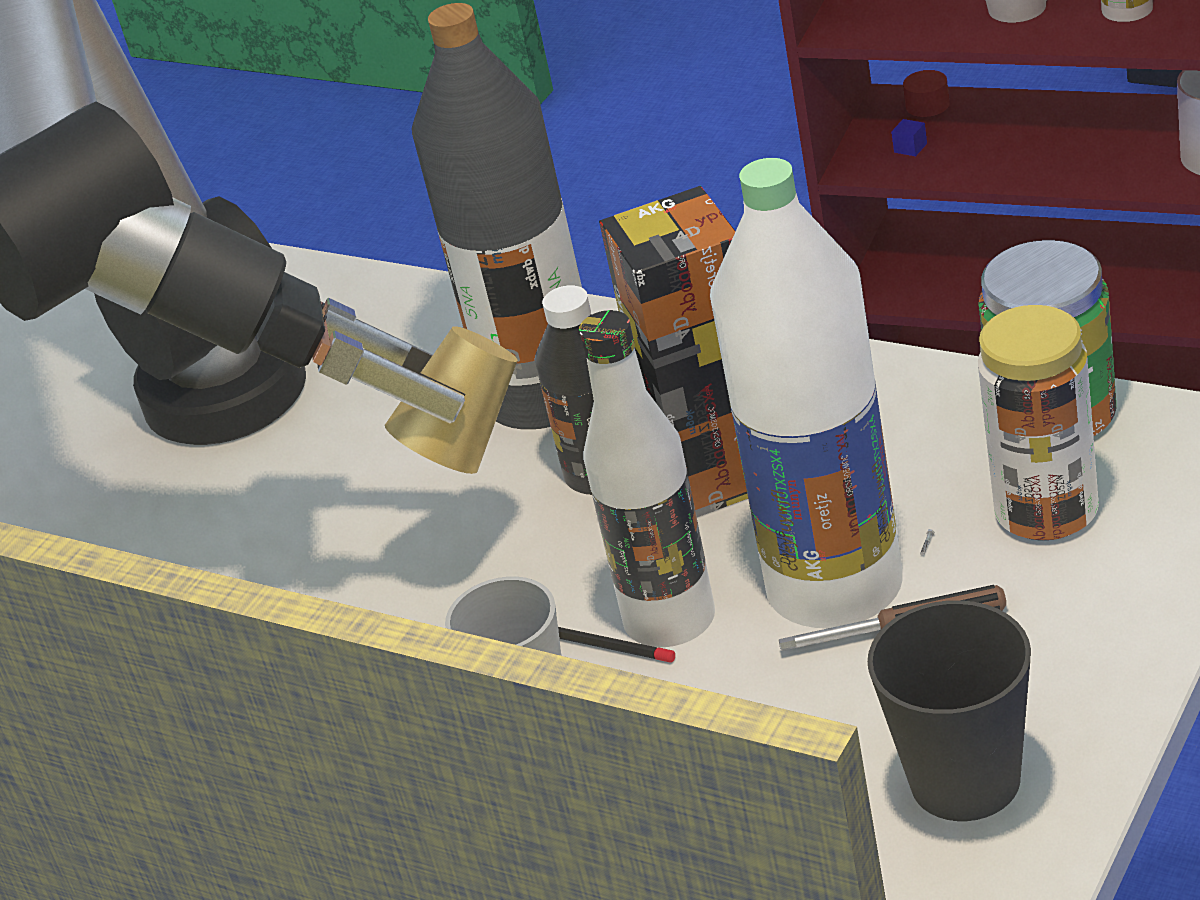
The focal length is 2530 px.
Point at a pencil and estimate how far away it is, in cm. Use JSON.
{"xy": [617, 645], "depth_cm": 159.9}
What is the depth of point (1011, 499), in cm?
159.5
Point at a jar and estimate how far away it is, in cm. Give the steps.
Pixel: (1038, 422)
Edges: (1026, 305), (1050, 539)
Size in the image = √((1050 − 1026)² + (539 − 305)²) = 235 px
Real size ≈ 15.2 cm
Depth = focal length × real size ÷ size in the image = 2530 × 15.2 ÷ 235 = 163.6 cm
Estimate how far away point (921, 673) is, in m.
1.456
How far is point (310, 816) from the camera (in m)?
1.202
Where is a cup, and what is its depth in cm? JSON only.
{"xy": [477, 415], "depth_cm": 158.9}
